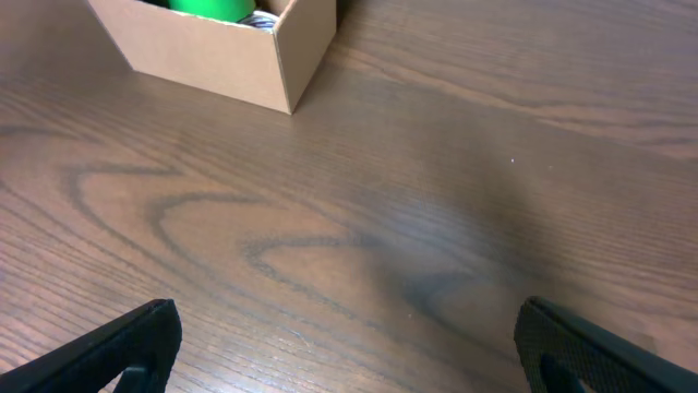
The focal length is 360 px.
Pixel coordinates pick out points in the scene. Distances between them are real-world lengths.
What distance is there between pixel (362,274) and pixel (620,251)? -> 22.0 centimetres or so.
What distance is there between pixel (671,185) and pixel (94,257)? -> 51.7 centimetres or so.
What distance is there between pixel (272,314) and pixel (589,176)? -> 31.2 centimetres or so.
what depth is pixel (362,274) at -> Close to 28.6 centimetres.
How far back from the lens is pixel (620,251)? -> It's about 29.7 centimetres away.
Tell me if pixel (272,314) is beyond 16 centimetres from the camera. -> yes
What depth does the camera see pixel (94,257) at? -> Roughly 29.1 centimetres from the viewpoint.
